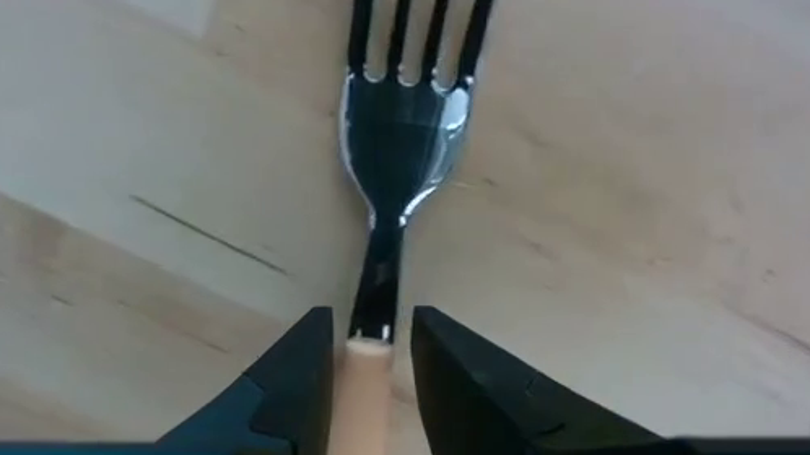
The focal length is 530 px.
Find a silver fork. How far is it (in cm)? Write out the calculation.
Pixel: (404, 117)
Edges: (341, 126), (460, 153)
Size in the image = √((460 − 341)² + (153 − 126)²) = 122 px
True size ≈ 2.3 cm
Distance from the camera = focal length × true size ÷ size in the image = 530 × 2.3 ÷ 122 = 10.0 cm
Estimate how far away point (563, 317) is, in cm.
11.1
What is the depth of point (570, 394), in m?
0.071
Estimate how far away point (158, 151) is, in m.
0.106
